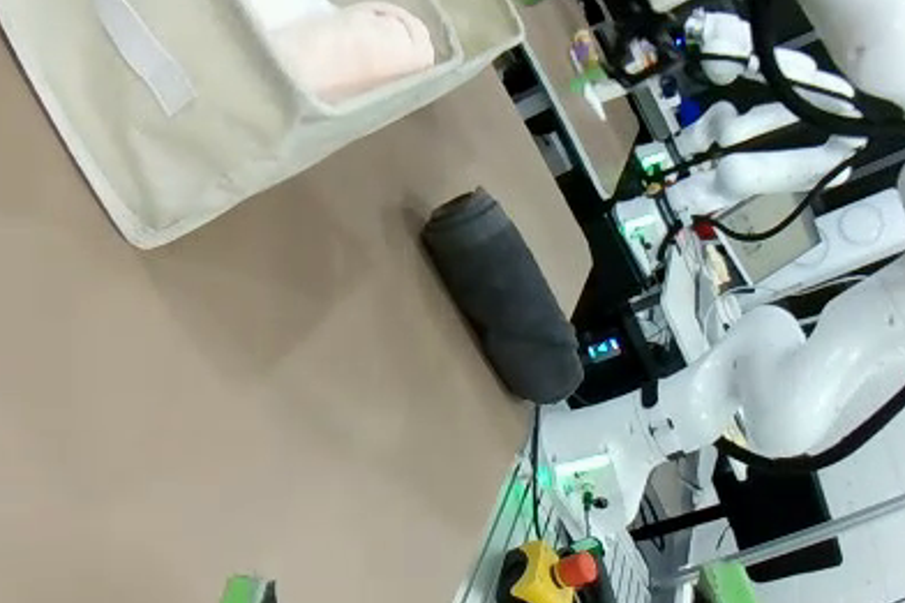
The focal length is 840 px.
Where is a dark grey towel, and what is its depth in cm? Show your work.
Position in the image: (499, 292)
Endpoints: (448, 202), (562, 398)
Size in the image = sqrt((562 - 448)**2 + (398 - 202)**2) = 227 px
True size ~ 20.7 cm
Distance from the camera = focal length * true size / size in the image = 840 * 20.7 / 227 = 76.6 cm
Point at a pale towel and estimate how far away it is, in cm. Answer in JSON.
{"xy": [342, 33], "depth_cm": 48.1}
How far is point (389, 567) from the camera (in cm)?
51.6
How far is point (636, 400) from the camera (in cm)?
114.2
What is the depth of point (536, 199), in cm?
109.0
